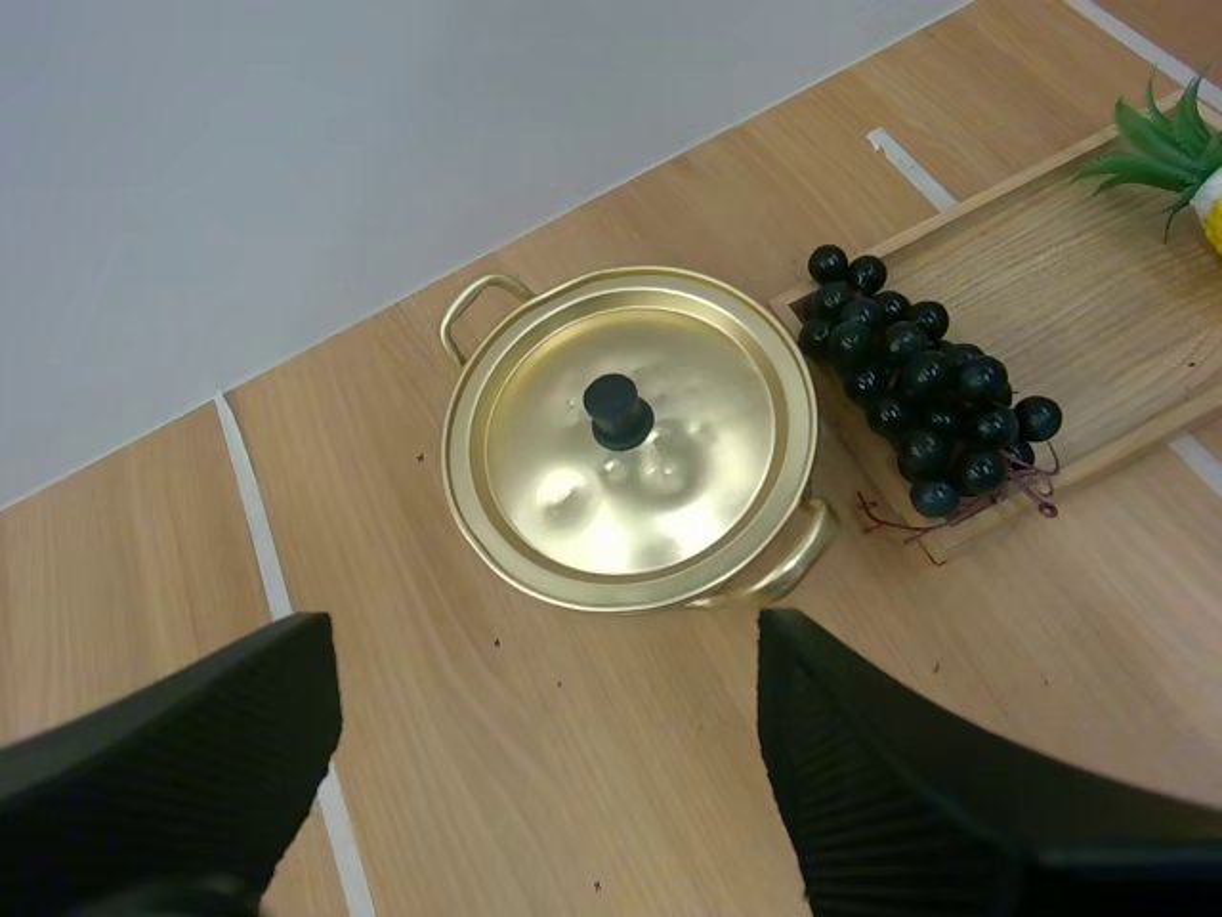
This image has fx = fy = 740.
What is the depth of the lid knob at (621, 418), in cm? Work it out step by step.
True span ≈ 3.4 cm
Endpoints: (607, 374), (631, 448)
Apparent span = √((631 - 607)² + (448 - 374)²) = 78 px
Distance from the camera = focal length · true span / apparent span = 740 · 3.4 / 78 = 32.3 cm
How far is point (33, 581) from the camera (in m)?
0.453
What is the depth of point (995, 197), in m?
0.403
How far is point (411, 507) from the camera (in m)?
0.423
